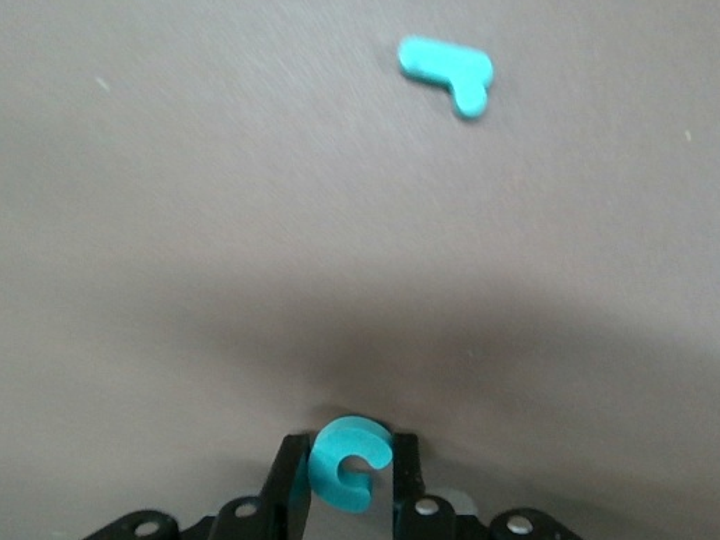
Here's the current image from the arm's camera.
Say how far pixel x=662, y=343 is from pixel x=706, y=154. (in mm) 56
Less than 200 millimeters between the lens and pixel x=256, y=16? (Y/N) Y
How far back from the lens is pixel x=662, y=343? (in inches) 6.1
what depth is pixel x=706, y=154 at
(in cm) 14.6
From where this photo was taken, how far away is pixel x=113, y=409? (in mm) 169
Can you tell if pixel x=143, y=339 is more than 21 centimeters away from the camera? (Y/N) N
